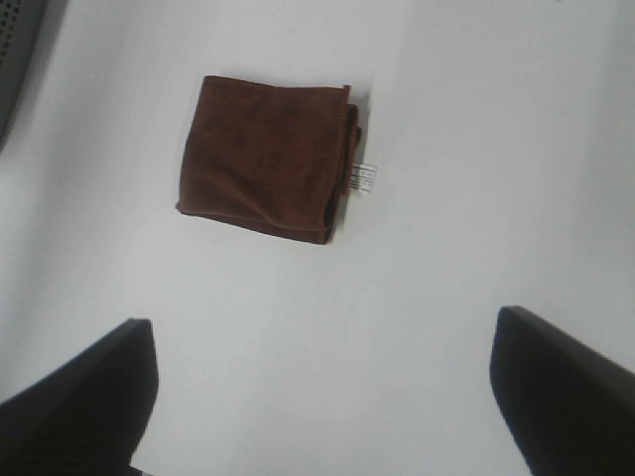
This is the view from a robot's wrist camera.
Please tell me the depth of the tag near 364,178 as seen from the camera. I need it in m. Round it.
Approx. 0.44 m
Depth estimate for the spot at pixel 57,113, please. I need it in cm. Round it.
Approx. 56 cm
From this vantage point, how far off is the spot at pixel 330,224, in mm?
Approx. 432 mm
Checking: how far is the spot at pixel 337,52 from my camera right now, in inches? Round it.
Approx. 18 in
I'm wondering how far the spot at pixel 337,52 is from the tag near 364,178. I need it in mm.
Approx. 122 mm
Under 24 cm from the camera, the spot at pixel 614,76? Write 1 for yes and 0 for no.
0
